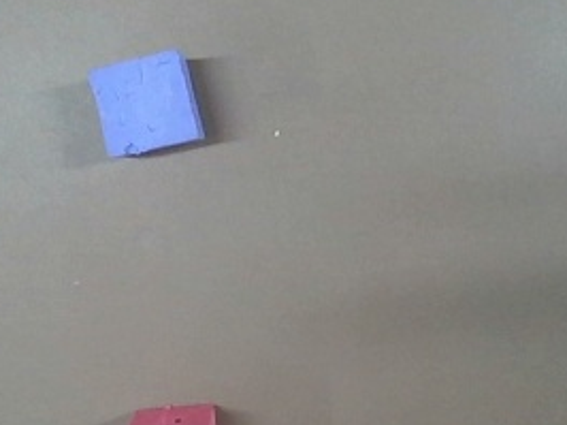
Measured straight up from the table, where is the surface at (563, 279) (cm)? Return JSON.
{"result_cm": 0.0}
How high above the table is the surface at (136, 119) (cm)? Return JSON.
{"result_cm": 5.3}
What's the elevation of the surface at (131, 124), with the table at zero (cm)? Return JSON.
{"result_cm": 5.3}
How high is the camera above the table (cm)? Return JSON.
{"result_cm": 60.3}
